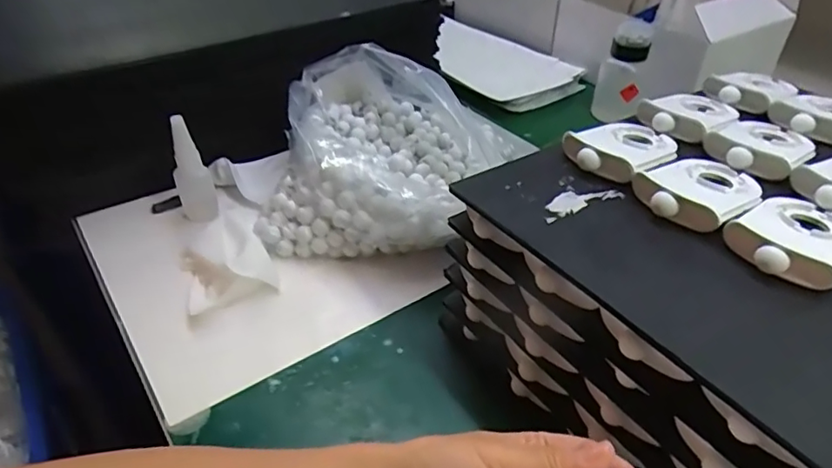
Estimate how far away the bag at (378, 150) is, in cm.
55.9
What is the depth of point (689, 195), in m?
0.354
